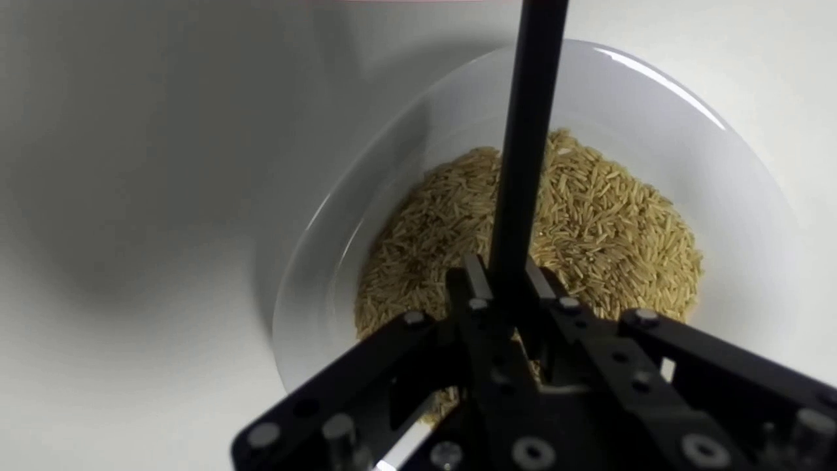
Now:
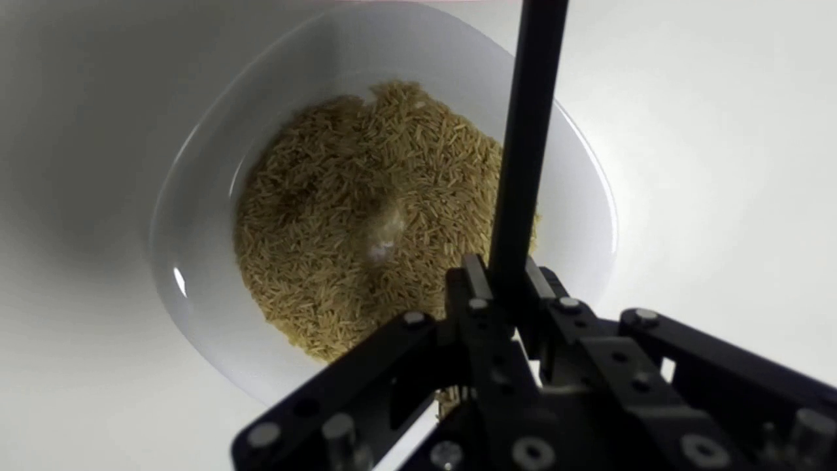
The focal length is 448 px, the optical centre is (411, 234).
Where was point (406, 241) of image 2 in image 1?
hidden
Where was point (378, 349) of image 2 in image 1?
on the gripper
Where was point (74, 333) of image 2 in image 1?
[184, 410]
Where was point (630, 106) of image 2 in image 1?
[807, 132]
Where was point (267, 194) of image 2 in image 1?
[393, 263]
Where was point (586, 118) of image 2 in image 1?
[753, 150]
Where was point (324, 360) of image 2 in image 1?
hidden
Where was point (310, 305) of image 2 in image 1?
hidden
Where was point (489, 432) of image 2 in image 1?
on the gripper
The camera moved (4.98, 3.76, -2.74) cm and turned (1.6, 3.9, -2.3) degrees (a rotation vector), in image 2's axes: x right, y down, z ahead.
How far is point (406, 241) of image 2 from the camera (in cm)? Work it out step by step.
Match in image 1: hidden, so can't triangulate
Estimated depth ≈ 23.9 cm
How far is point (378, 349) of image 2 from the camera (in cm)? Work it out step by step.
Match in image 1: it moves with the camera, so can't triangulate
Estimated depth ≈ 10.9 cm
